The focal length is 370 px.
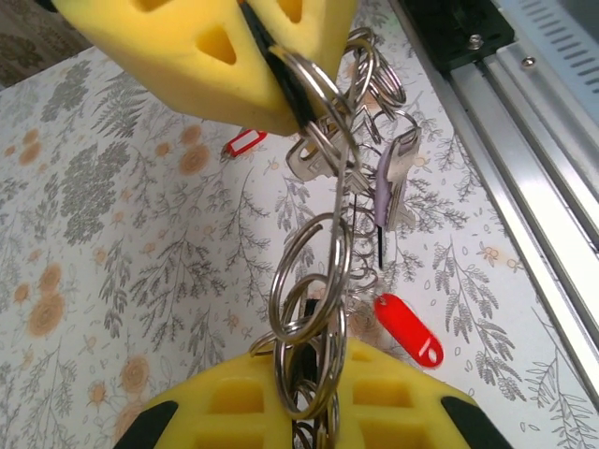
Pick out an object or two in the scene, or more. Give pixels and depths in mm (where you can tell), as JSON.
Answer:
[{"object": "keyring", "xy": [329, 140]}, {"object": "desk", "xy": [113, 243], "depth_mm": 384}, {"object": "red tag", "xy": [409, 329], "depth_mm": 199}]

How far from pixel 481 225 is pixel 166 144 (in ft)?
1.146

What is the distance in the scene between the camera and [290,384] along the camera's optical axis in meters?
0.070

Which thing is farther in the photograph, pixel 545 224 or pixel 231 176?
pixel 231 176

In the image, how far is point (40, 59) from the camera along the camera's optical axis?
68.5 cm

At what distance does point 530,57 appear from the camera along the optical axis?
309mm

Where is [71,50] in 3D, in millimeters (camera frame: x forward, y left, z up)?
(679, 435, 328)

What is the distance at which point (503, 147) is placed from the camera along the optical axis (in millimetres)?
288

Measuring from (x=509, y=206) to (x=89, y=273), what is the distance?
15.58 inches

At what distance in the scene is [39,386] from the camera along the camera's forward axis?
0.333m

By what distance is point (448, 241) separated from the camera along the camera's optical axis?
10.55 inches

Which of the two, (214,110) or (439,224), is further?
(439,224)

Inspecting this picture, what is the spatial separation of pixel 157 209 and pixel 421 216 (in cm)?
26.7

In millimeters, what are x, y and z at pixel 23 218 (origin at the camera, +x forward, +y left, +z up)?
(460, 356, 9)

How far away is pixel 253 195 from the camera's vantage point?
0.351 meters

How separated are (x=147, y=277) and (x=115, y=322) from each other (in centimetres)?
4.9

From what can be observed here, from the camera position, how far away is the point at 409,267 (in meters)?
0.269

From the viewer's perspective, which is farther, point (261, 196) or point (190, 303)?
point (261, 196)
